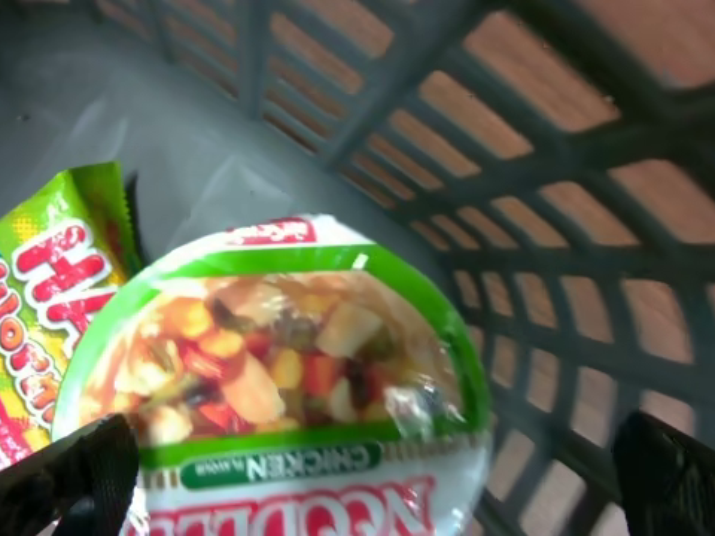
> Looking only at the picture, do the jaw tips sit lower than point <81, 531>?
No.
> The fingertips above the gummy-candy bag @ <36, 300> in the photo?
No.
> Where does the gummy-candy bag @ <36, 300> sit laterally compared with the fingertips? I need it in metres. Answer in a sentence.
Compared with the fingertips, the gummy-candy bag @ <36, 300> sits off to the side by 0.111 metres left.
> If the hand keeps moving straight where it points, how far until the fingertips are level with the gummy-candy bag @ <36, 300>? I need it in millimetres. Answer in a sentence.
For the fingertips to be even with the gummy-candy bag @ <36, 300>, the arm must advance 66 millimetres.
